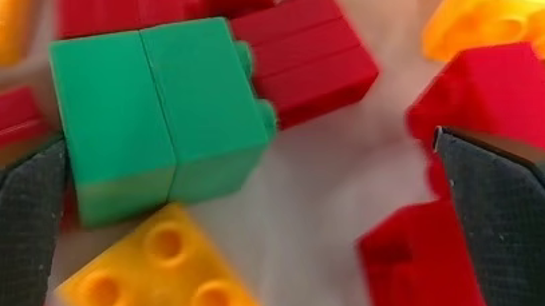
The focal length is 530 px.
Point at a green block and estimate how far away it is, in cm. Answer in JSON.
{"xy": [121, 147], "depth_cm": 9.5}
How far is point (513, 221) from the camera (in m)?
0.078
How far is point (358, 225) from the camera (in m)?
0.121
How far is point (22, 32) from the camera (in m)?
0.124
